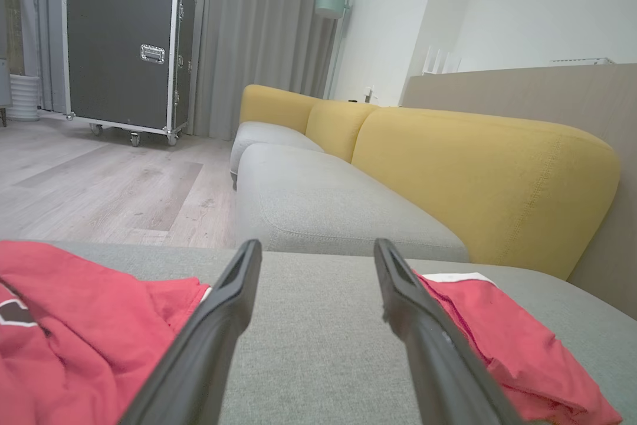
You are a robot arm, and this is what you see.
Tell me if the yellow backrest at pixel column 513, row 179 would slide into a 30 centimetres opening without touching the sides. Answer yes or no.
No.
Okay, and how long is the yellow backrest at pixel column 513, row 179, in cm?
That's around 109.1 centimetres.
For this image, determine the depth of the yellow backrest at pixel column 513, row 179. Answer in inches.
Somewhere near 27.7 inches.
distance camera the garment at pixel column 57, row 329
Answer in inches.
The garment at pixel column 57, row 329 sits about 7.1 inches away.
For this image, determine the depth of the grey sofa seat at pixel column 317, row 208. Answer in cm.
I'd estimate 67.4 centimetres.
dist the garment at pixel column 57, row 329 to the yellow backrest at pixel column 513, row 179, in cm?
Roughly 86.0 centimetres.
